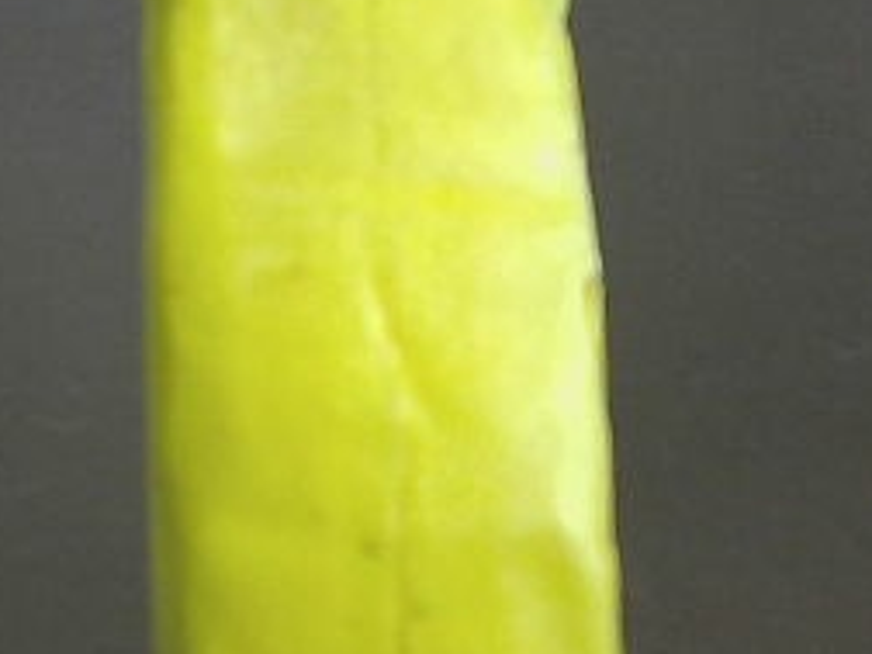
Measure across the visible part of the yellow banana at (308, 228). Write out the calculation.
True size ≈ 3.7 cm
Opposite edges: (150, 233), (592, 220)
Size in the image = √((592 - 150)² + (233 - 220)²) = 442 px
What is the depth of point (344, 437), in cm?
12.3
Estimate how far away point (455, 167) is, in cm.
13.0
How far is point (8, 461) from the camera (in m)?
0.409
